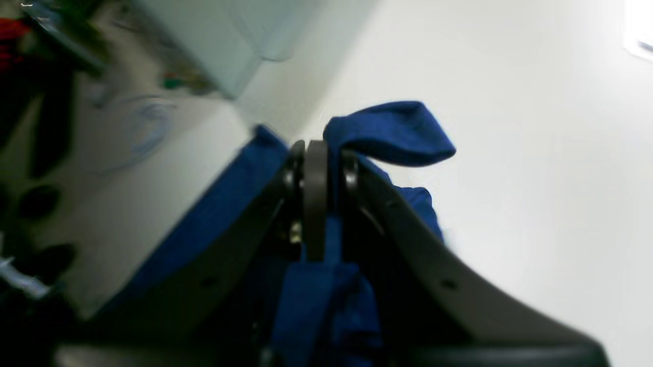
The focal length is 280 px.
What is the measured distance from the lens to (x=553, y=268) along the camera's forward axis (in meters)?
0.252

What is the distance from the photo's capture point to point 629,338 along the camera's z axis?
21.8cm

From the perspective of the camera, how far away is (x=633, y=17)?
1.032 feet

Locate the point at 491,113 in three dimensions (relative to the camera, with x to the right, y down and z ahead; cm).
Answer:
(19.2, -8.3, 32.7)

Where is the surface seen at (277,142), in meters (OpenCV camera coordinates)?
(-0.073, -0.060, 0.408)

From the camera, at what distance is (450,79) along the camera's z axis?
362mm

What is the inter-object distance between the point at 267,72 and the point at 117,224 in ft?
1.190

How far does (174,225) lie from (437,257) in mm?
447

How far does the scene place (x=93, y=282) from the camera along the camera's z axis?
439 mm

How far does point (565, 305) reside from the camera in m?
0.240

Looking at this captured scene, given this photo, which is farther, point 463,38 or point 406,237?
point 463,38

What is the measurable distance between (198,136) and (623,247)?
558mm

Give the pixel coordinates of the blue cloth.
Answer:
(393, 132)

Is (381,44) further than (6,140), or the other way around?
(6,140)

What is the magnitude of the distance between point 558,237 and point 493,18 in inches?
11.75

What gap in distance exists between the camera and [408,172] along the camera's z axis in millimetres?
332

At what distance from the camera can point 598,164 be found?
0.888ft

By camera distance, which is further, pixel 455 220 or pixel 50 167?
pixel 50 167
